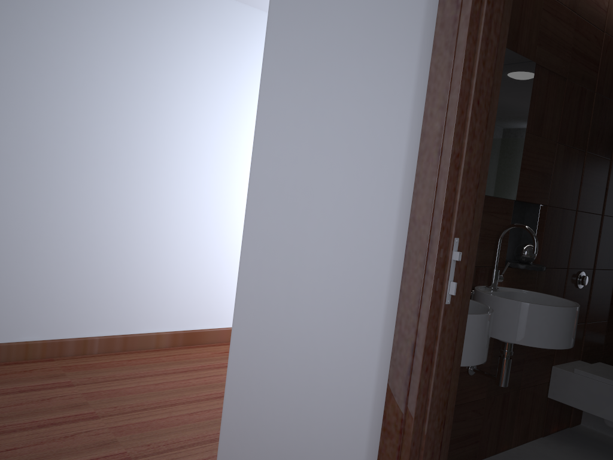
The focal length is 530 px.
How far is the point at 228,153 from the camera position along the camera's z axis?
3845 mm

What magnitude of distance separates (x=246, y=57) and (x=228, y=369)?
8.87ft

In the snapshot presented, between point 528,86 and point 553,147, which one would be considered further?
point 553,147

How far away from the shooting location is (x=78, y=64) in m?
3.15

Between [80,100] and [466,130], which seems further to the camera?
[80,100]

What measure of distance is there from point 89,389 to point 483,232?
7.15 ft

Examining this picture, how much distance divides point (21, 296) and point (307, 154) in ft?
7.92

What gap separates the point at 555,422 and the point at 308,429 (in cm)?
221

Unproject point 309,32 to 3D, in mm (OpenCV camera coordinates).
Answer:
(9, -562, 1509)

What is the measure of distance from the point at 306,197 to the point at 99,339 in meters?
2.47

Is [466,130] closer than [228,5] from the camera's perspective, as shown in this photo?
Yes

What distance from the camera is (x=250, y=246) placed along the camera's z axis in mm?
1687

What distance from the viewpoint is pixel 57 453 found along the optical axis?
2173mm

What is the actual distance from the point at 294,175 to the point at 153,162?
7.30 feet

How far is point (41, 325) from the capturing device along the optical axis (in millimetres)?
3206

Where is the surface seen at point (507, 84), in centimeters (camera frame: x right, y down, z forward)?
(88, -63, 232)

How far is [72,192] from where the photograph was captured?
3.22m

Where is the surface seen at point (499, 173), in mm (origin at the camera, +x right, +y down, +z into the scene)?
(861, -250, 2367)

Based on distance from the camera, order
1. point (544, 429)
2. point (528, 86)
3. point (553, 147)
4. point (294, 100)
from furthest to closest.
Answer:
point (544, 429) → point (553, 147) → point (528, 86) → point (294, 100)

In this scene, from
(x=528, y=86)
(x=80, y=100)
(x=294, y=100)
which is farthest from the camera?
(x=80, y=100)

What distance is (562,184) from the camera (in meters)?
2.74

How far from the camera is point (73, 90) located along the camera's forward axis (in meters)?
3.15

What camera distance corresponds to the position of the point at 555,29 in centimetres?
252
